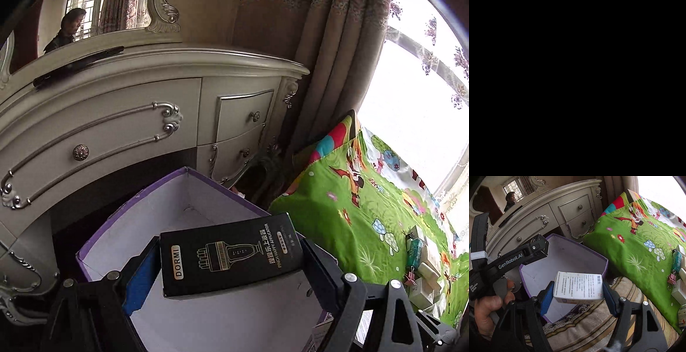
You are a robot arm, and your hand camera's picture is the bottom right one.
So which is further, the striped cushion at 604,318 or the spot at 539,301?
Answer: The striped cushion at 604,318
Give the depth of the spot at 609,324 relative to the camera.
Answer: Roughly 9.4 cm
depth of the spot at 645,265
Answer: Roughly 18.2 cm
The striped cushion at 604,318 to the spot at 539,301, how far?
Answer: Roughly 10.5 cm
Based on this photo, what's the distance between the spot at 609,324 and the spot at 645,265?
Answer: Roughly 18.9 cm
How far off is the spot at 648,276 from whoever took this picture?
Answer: Roughly 16.1 cm
